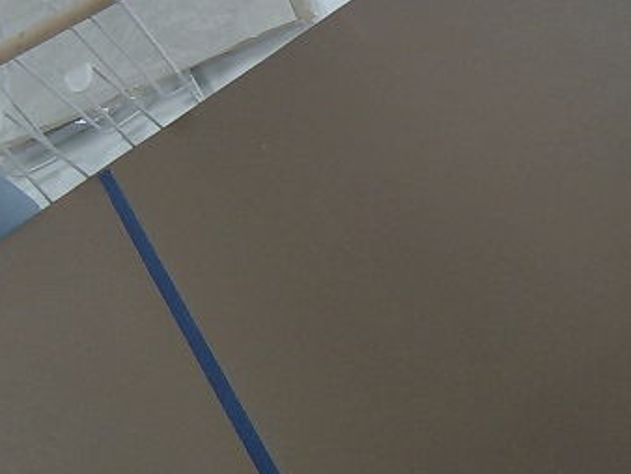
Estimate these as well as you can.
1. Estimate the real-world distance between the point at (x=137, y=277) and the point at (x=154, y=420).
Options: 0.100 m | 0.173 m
0.100 m
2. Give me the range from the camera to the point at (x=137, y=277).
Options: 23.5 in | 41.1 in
23.5 in
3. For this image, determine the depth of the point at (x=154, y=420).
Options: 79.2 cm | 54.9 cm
54.9 cm
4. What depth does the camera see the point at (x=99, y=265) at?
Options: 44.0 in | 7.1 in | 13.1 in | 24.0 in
24.0 in
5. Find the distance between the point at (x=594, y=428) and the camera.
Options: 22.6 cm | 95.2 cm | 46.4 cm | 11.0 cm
46.4 cm
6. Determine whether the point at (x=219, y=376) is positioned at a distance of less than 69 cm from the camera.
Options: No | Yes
Yes
